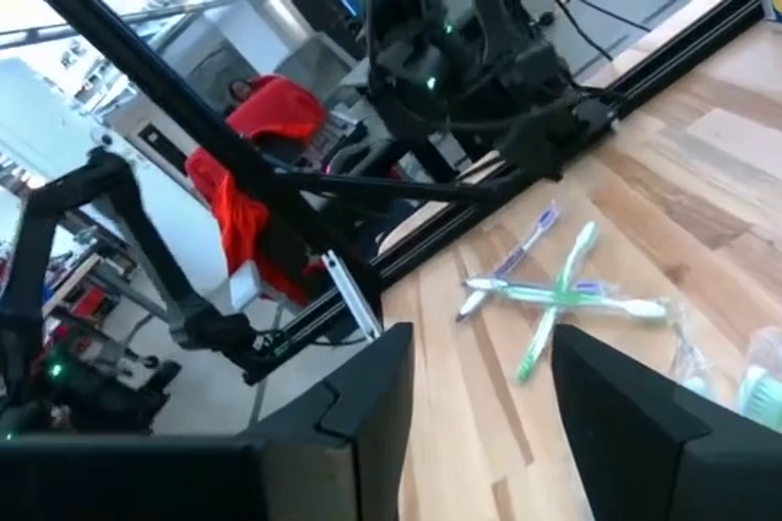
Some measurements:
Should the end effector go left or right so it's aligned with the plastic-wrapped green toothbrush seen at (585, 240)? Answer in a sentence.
To reach the plastic-wrapped green toothbrush seen at (585, 240), the hand has to go right.
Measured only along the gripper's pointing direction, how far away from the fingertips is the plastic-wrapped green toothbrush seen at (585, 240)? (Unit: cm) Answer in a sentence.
Counting only the direction the gripper points, the plastic-wrapped green toothbrush seen at (585, 240) is ahead of the jaw tips by 39.2 centimeters.
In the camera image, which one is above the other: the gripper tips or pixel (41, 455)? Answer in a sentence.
In the camera image, the gripper tips are above pixel (41, 455).
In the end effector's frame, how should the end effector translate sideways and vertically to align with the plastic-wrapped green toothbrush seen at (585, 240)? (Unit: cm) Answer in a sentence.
To line the gripper up with the plastic-wrapped green toothbrush seen at (585, 240) in its own frame, it should move 14.8 centimeters to the right and 10.1 centimeters down.
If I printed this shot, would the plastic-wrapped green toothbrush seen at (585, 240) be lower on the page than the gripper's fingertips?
No.
